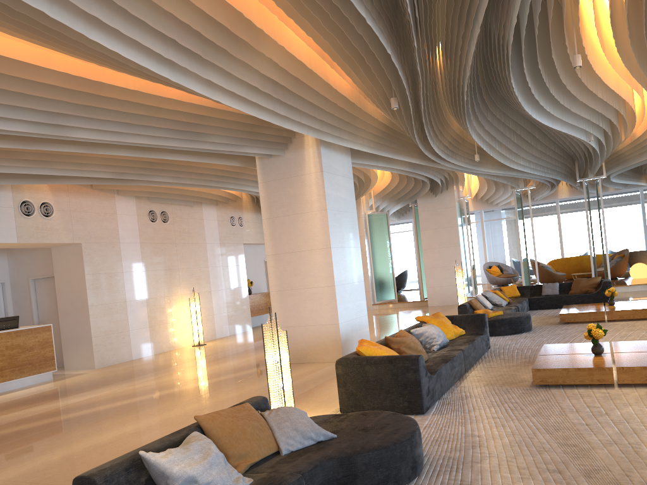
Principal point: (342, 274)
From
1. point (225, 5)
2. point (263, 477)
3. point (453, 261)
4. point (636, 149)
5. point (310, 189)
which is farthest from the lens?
point (453, 261)

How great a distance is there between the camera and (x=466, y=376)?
698 cm

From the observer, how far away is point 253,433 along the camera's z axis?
12.1 ft

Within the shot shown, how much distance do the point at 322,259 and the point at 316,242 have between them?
1.02 ft

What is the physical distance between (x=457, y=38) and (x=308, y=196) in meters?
3.90

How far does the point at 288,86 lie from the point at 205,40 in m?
1.50

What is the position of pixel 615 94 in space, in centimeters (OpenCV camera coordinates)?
(484, -321, 997)

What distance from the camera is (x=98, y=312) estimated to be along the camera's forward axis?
11.7 meters

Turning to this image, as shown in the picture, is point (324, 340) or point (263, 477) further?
point (324, 340)

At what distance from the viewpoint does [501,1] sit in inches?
199

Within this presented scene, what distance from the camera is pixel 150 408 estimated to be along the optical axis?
23.4 feet

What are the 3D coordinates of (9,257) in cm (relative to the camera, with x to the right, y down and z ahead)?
(-755, -40, 1268)

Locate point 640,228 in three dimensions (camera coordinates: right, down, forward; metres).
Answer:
(11.98, -1.87, 22.52)

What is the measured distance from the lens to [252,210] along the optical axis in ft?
56.9

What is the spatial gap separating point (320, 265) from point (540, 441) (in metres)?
5.43

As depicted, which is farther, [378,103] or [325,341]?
[325,341]

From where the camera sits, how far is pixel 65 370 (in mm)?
11813

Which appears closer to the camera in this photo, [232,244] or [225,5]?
[225,5]

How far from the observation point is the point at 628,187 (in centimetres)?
2217

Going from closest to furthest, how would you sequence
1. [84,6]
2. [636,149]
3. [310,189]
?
[84,6], [310,189], [636,149]

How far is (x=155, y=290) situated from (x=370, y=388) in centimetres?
902

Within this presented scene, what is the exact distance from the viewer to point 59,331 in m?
12.3

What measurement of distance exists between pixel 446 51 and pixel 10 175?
288 inches
